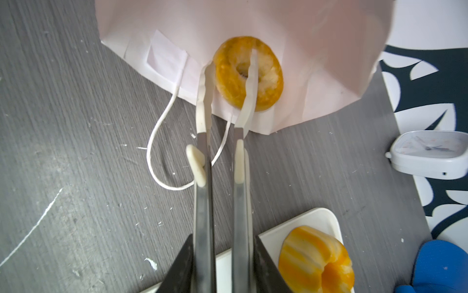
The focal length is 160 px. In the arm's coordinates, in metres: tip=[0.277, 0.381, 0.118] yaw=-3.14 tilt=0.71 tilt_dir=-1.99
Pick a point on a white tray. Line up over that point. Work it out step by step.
White tray: pixel (319, 218)
Spot straight below the gripper: (221, 242)
Error right in the picture ≈ 0.190 m
Error up in the picture ≈ -0.021 m, ignoring height (the point only appears above the landing spot because of the viewpoint)
Picture right, in the arm's axes = (cos(yaw), sin(yaw)) = (cos(-3.14), sin(-3.14)) = (-1.000, -0.002)
Picture up, in the arm's axes = (-sin(yaw), cos(yaw)) = (0.002, -1.000)
Move = error right * picture right + error up * picture up = 0.190 * (-1.000, -0.002) + (-0.021) * (0.002, -1.000) = (-0.190, 0.021) m
Target = tip + move = (0.277, 0.381) + (-0.190, 0.021) = (0.087, 0.402) m
Length of the move = sqrt((-0.190)^2 + 0.021^2) = 0.191 m
Lined up before moving (within 0.02 m)? 0.191 >= 0.02, so no
